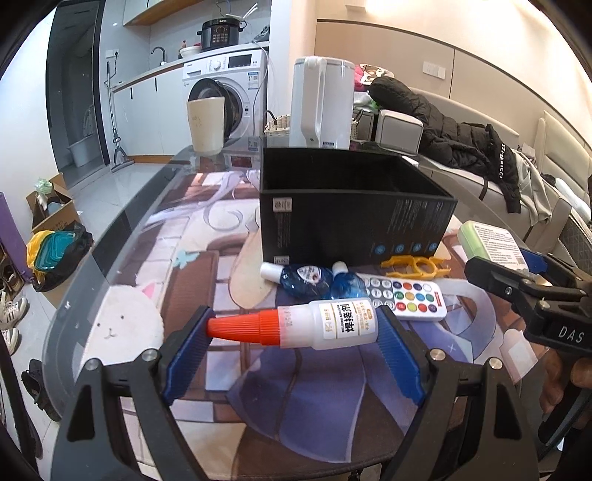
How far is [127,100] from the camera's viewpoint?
1.354 metres

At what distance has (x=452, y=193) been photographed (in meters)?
0.379

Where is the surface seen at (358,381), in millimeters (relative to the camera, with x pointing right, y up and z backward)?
(39, -84, -119)

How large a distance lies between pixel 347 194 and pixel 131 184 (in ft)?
6.246

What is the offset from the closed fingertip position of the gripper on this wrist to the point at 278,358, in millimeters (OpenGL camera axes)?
(-10, -37, -1)

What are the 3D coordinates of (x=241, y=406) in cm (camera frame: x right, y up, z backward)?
(-3.1, -9.2, -10.4)

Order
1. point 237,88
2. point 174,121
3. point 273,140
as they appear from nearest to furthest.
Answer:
point 273,140 < point 237,88 < point 174,121

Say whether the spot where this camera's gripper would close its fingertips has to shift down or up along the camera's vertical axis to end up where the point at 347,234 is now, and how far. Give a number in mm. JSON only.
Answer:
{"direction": "up", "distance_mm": 44}

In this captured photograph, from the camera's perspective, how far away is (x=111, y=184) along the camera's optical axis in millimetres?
1434

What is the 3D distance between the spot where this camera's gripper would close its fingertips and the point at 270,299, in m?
0.042

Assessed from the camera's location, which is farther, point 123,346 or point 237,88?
point 237,88

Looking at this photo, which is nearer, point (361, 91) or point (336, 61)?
point (336, 61)

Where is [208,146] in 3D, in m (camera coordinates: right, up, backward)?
(-0.186, 0.214, -0.433)

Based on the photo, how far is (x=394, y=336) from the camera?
0.280 feet

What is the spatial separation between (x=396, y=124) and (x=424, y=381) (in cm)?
98.4

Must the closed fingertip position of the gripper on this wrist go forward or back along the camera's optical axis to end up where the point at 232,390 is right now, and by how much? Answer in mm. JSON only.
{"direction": "back", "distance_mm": 19}

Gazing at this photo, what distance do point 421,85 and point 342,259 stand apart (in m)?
1.706

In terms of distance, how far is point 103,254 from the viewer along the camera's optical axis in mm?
194

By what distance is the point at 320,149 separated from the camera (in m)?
0.239

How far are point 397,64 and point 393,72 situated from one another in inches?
3.07

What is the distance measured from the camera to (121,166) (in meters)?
1.695

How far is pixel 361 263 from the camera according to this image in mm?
198

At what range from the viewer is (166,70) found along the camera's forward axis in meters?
1.115

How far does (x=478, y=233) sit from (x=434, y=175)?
416 mm

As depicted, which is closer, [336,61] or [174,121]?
[336,61]

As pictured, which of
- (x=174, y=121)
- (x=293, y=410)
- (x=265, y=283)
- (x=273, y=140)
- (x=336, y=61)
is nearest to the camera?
(x=293, y=410)

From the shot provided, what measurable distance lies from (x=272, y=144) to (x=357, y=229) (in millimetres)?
429
